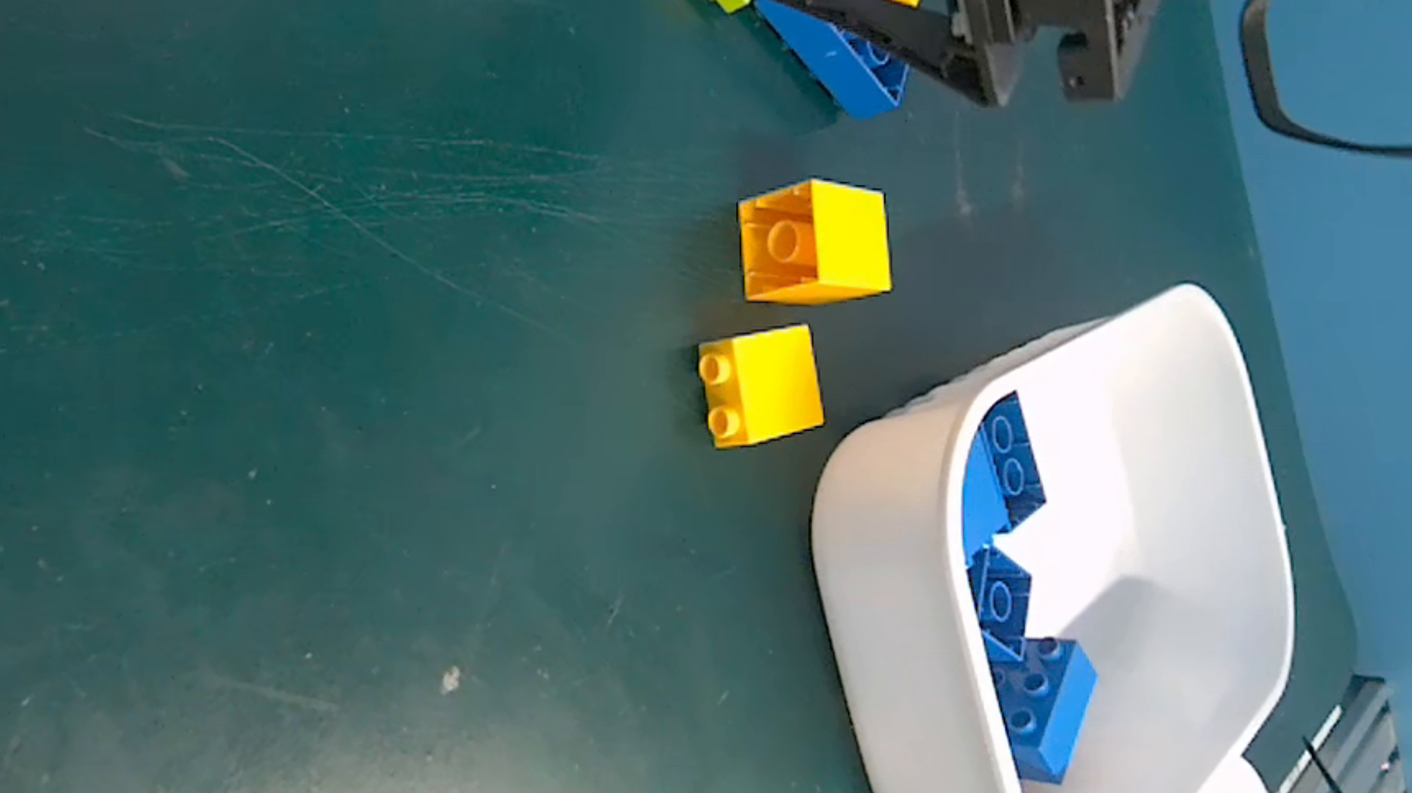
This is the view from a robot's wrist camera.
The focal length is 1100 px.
Which way could the yellow brick located at (810, 231) slide in the image and risk hitting the blue brick located at (1040, 690), left or right?
Right.

Because of the blue brick located at (1040, 690), which side of the frame is the risky lane, left or right?
Right.

Which of the blue brick located at (1040, 690) or the yellow brick located at (810, 231) leaves more empty space between itself and the bottom of the image?
The yellow brick.

